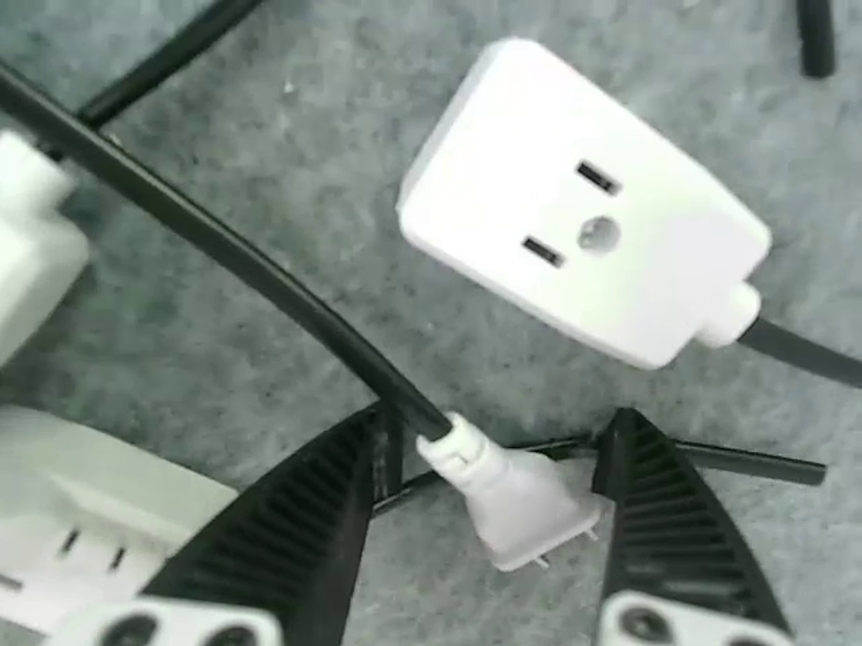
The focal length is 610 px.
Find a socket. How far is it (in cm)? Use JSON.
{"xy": [579, 257], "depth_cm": 8.2}
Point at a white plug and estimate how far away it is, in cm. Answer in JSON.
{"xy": [524, 509], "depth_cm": 11.1}
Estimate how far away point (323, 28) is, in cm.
8.5
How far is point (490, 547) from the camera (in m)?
0.114
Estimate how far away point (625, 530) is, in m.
0.089
